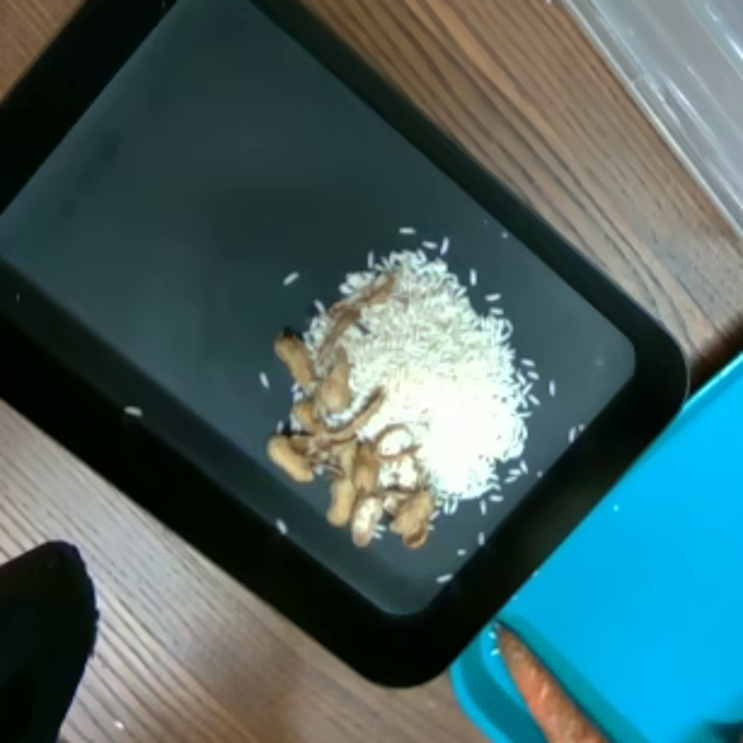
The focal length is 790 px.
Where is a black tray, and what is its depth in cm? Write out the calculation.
Position in the image: (202, 158)
Opposite edges: (17, 88), (547, 552)
Apparent size = sqrt((547 - 17)**2 + (552 - 88)**2) = 704 px
True size ~ 26.9 cm
Depth = focal length * true size / apparent size = 790 * 26.9 / 704 = 30.2 cm
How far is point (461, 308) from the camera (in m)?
0.336
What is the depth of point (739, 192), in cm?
34.0
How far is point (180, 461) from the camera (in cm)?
33.9
